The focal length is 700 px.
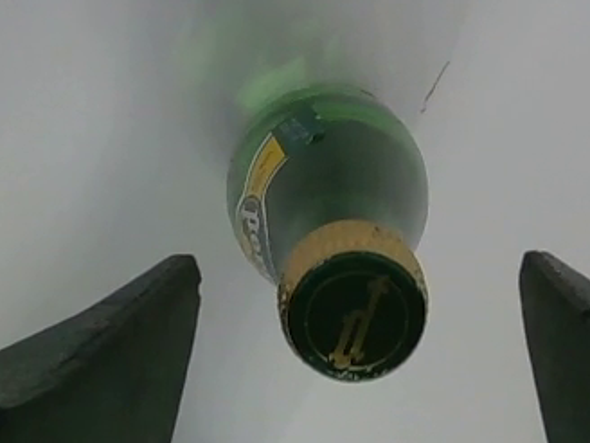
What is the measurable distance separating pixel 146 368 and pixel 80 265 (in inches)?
8.11

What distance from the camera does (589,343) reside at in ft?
0.34

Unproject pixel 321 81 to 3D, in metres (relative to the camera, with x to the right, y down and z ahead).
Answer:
(0.011, -0.059, 0.294)

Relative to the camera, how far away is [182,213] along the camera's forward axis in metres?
0.31

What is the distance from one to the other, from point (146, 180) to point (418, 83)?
122 millimetres

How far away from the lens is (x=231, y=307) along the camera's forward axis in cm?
31.9

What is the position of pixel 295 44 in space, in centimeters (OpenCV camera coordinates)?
(0.1, -7.4, 29.0)

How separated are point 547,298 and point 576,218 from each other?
202 mm

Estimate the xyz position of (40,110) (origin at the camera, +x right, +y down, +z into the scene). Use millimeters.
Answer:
(-103, -46, 296)

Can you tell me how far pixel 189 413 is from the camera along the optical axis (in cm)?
33.2

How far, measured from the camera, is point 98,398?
99 mm

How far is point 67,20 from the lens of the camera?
0.29 meters

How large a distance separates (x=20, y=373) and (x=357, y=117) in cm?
13.8

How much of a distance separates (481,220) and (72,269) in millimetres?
180

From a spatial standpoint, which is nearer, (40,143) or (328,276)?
(328,276)

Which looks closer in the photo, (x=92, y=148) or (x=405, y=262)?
(x=405, y=262)

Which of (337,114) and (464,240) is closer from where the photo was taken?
(337,114)

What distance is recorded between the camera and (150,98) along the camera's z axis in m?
0.29

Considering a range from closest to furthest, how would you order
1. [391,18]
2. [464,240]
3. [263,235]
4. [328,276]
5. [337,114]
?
[328,276], [263,235], [337,114], [391,18], [464,240]

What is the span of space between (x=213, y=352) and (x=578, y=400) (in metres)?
0.23

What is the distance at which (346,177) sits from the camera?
17.2cm

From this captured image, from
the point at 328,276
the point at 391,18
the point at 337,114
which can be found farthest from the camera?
the point at 391,18

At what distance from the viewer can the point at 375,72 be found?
0.962ft
